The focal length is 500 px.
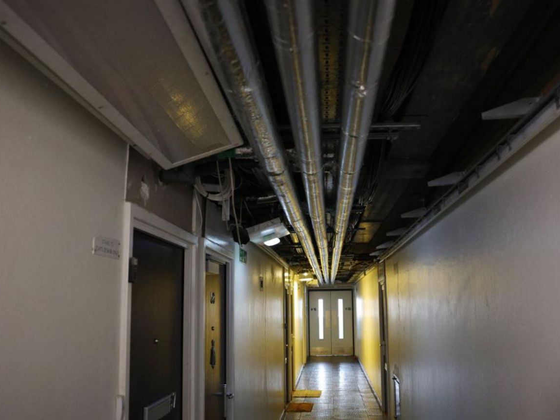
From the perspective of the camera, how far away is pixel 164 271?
2.62 meters

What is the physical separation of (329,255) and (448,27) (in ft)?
19.2

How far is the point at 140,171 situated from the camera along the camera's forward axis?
2.20 meters

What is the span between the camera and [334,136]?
253cm

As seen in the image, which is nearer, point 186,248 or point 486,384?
point 486,384

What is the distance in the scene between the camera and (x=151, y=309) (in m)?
2.41

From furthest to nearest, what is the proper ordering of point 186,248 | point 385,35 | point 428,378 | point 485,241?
point 428,378, point 186,248, point 485,241, point 385,35

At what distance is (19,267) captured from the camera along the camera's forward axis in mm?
1343

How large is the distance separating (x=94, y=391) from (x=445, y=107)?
2012mm

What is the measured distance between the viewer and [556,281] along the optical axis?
164 cm

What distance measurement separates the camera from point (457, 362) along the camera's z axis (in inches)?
121

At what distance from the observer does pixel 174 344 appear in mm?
2770

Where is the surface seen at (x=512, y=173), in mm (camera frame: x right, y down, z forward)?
(983, -153, 2040)

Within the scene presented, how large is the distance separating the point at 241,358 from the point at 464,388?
2088 millimetres

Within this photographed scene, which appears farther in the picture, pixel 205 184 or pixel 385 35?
pixel 205 184

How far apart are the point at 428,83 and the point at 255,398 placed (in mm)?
3958

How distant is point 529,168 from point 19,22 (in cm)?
171

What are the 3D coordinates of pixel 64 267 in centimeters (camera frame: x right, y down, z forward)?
(-66, 18, 157)

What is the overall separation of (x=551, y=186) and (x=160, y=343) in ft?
6.30

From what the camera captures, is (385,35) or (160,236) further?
(160,236)

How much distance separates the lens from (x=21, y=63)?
4.46 feet

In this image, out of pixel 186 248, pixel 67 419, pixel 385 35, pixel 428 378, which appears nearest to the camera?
pixel 385 35

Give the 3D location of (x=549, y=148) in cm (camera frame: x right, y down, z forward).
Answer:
(93, -21, 166)
